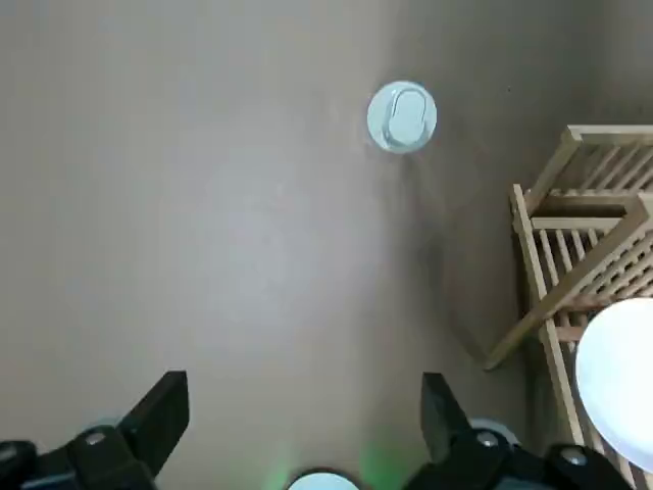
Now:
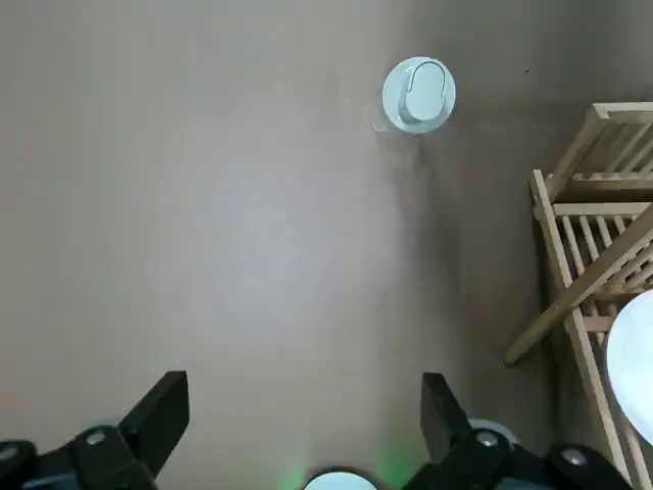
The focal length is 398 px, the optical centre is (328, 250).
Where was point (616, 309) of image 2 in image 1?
[587, 320]
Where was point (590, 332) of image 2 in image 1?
[562, 341]
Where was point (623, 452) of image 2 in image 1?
hidden
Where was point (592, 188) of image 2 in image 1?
[567, 203]
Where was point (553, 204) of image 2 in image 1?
[531, 218]
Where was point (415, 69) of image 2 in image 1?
[398, 96]
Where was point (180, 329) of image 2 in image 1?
[169, 332]
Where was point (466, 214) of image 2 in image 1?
[449, 226]
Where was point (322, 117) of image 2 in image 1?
[312, 130]
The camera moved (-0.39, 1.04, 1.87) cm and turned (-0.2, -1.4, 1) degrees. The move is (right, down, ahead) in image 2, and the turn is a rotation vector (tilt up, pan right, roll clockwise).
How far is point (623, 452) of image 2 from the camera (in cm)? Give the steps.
Same point in image 1: hidden, so can't triangulate
Estimated depth: about 40.3 cm
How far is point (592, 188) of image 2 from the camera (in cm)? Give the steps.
Same point in image 1: (567, 203)
Lens distortion: small
Without the rotation = (567, 203) rotated by (0.2, 1.4, -1) degrees = (580, 197)
Shift in x = 580 - 592 = -12 px
Pixels from centre = 580 - 328 = 252 px
Depth = (focal length * move right - pixels from centre * move ahead) / shift = (398 * (-0.39) - 252 * 1.87) / (-12) = (-155.22 - 471.24) / (-12) = -626.46 / (-12) = 52.2 cm
